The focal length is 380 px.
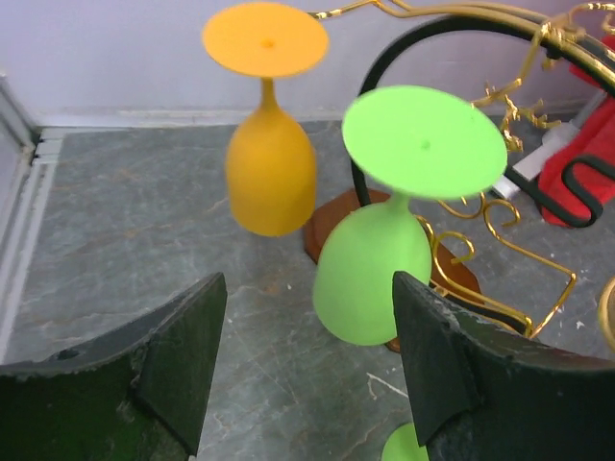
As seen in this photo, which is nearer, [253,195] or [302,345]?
[253,195]

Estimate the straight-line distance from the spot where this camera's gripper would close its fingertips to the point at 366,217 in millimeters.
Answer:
88

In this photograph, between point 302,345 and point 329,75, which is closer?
point 302,345

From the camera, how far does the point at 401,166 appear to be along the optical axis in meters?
0.161

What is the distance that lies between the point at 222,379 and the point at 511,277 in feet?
1.145

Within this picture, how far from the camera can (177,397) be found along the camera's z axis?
0.308ft

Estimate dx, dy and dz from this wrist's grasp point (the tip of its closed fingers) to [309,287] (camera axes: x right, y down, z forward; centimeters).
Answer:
(-0.2, 4.5, 27.1)

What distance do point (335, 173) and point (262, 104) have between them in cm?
25.9

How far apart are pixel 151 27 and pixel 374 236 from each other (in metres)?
0.398

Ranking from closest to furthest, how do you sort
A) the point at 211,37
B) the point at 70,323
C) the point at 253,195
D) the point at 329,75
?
the point at 211,37 → the point at 253,195 → the point at 70,323 → the point at 329,75

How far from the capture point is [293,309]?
15.91 inches

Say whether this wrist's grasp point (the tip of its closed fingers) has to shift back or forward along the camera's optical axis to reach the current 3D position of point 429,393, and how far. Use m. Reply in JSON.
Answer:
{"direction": "back", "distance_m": 0.048}

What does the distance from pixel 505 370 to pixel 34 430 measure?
0.071m

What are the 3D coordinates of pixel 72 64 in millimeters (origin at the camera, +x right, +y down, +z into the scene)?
(-304, -208, 467)

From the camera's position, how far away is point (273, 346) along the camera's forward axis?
0.382 metres

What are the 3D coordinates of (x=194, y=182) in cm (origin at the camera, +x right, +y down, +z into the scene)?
(-15.4, -6.1, 48.7)

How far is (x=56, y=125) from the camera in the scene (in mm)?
538

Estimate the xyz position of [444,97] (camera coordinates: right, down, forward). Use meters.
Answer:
(0.066, -0.067, 0.188)

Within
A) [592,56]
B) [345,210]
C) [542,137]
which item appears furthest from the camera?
[542,137]

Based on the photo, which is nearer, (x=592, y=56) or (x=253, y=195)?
(x=592, y=56)

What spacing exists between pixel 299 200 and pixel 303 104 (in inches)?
11.14

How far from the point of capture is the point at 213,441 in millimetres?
331

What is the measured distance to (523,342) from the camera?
0.080 metres

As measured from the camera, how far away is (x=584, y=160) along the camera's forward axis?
0.216m

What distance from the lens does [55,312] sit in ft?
1.254

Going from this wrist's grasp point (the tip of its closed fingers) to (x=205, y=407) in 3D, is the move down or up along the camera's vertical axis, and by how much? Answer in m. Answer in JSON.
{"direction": "down", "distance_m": 0.037}
